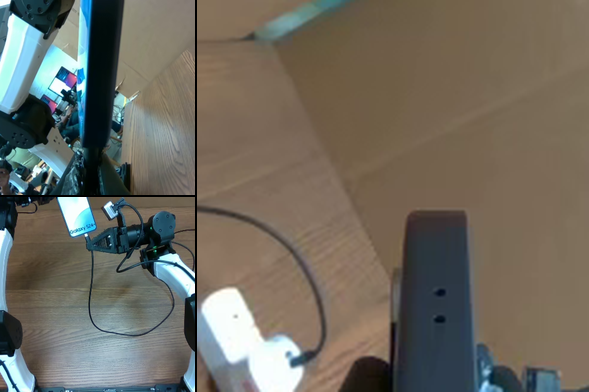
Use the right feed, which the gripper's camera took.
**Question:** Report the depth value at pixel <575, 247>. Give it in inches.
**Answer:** 38.7 in

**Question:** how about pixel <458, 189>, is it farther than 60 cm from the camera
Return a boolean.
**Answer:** true

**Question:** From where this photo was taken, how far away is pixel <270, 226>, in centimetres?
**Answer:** 87.4 cm

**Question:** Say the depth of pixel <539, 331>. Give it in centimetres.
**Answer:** 102.1 cm

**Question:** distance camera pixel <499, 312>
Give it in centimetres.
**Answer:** 103.6 cm

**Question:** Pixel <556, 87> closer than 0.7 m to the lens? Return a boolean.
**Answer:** false

